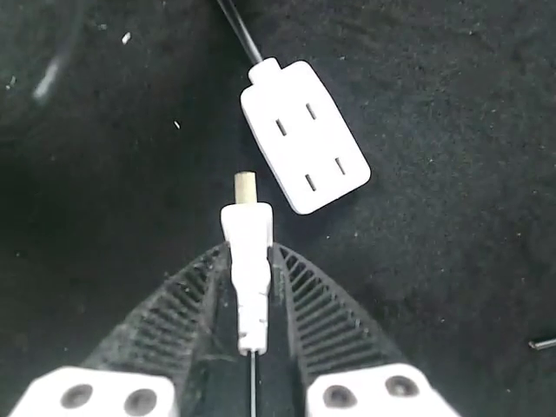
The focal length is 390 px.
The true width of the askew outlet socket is 2.9 cm.
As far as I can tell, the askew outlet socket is 13.4 cm from the camera.
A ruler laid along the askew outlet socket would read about 5.3 cm.
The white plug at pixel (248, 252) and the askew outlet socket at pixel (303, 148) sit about 4.0 cm from each other.
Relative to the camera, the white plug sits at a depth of 12.2 cm.
